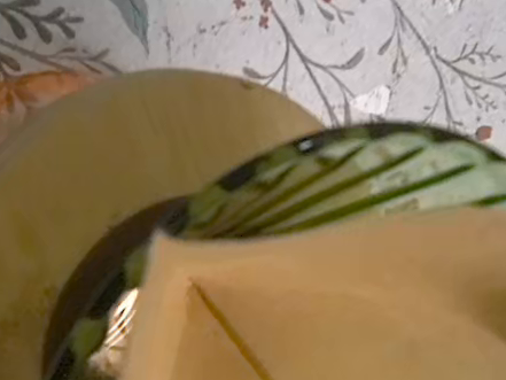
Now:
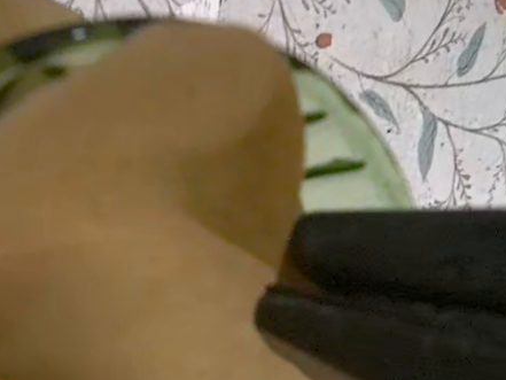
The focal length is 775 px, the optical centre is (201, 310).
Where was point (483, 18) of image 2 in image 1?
out of view
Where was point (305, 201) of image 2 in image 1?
moved
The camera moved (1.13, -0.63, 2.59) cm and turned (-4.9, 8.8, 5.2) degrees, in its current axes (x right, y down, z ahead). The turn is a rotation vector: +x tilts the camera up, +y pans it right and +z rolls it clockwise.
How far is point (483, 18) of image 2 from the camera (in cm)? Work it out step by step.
Same point in image 1: out of view, so can't triangulate
Depth by eye ≈ 33.1 cm
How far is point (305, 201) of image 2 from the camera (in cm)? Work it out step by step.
Same point in image 1: it moved, so can't triangulate
Depth by eye ≈ 9.4 cm
